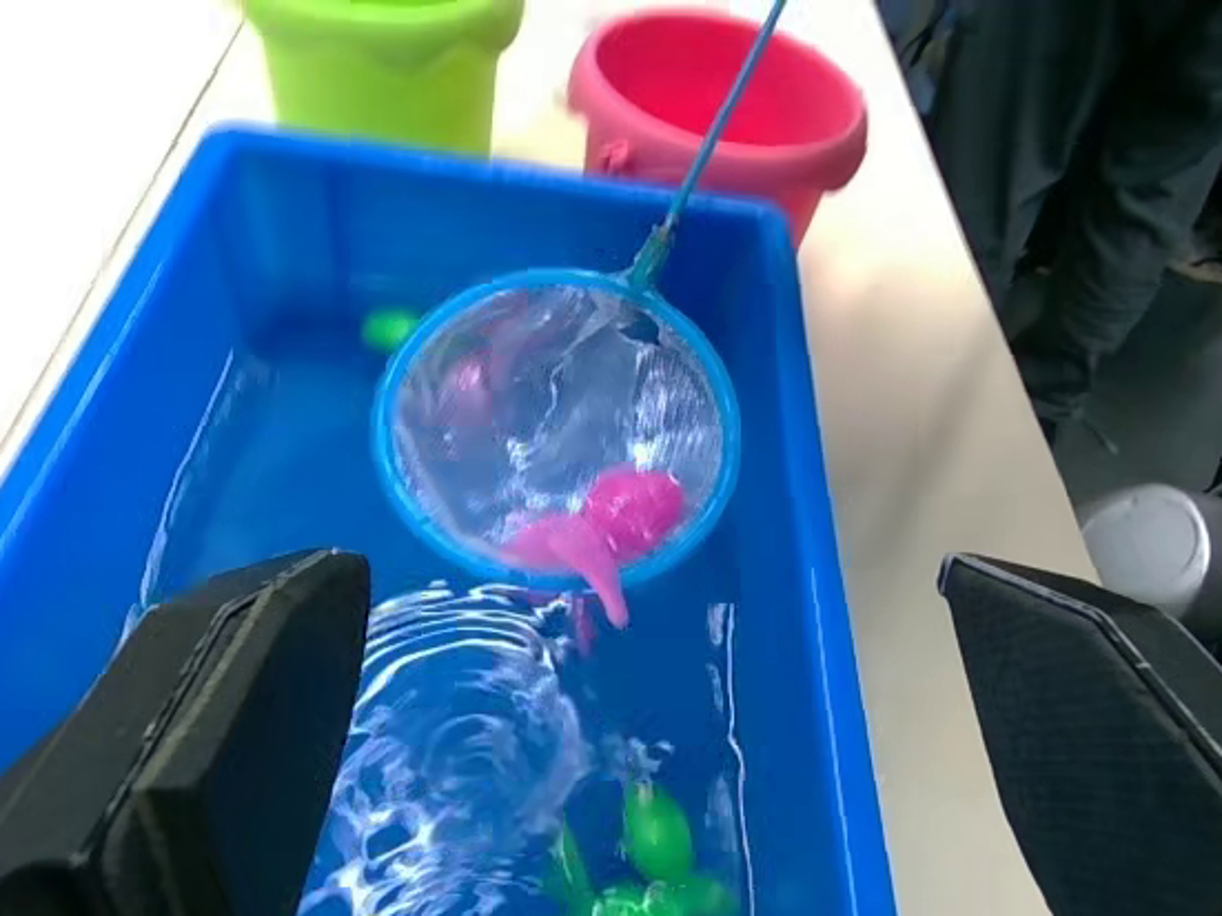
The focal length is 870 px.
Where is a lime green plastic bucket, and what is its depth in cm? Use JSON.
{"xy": [360, 67], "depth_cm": 28.0}
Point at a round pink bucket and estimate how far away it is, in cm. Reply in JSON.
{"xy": [650, 120], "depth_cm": 28.4}
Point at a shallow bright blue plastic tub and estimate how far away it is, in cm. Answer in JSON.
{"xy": [282, 233], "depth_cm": 27.5}
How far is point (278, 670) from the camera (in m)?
0.068
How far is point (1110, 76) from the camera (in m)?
0.874
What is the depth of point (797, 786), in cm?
18.7
